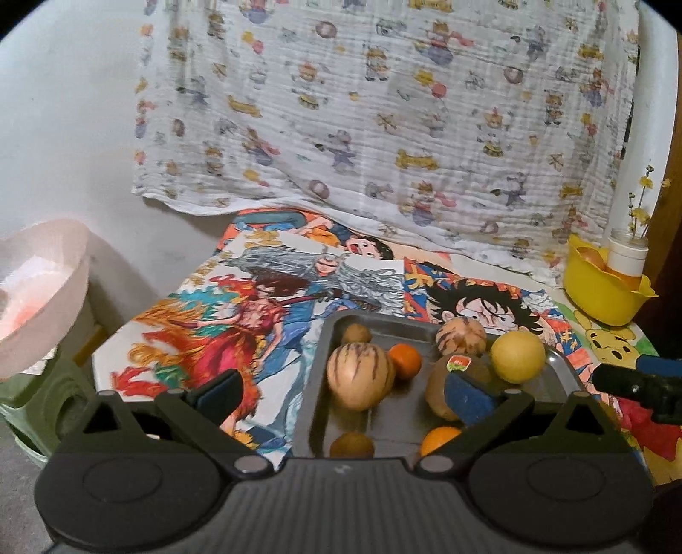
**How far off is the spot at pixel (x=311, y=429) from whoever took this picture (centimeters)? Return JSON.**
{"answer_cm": 21.1}

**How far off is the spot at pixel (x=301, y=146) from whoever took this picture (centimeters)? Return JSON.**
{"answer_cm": 48.8}

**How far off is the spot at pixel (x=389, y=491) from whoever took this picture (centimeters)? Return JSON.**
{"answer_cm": 5.0}

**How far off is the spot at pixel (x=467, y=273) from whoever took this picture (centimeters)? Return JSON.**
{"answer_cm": 51.0}

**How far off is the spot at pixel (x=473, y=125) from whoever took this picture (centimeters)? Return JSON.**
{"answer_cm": 43.2}

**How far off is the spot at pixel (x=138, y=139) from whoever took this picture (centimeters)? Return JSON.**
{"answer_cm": 50.5}

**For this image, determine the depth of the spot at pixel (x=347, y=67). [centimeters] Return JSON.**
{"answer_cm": 40.8}

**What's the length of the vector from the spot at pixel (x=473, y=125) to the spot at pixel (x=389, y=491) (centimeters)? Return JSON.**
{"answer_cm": 53.6}

